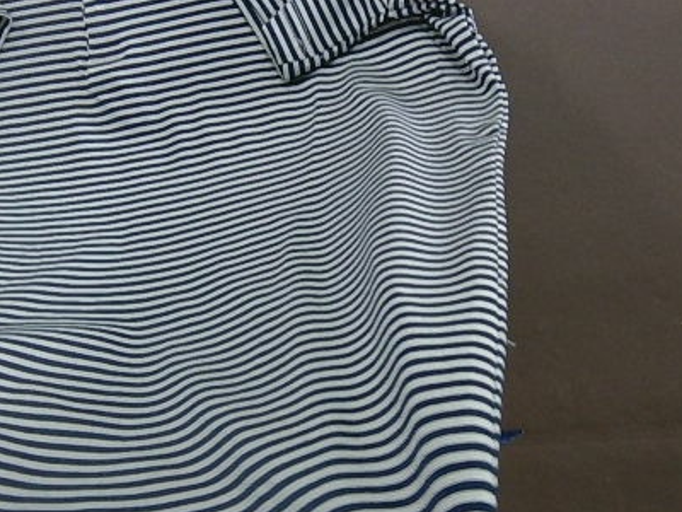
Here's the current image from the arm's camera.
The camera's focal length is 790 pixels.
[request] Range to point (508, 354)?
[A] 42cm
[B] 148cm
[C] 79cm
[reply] A
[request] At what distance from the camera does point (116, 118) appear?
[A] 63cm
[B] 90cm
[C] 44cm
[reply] C
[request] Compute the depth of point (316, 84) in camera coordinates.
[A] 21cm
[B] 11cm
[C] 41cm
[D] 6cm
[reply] C
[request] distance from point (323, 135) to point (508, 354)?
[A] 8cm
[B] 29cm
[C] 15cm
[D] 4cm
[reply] C
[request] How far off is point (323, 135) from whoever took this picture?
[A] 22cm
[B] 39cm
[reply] B
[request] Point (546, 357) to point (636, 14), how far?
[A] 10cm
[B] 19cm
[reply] B
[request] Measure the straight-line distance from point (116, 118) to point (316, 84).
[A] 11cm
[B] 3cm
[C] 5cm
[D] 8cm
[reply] A
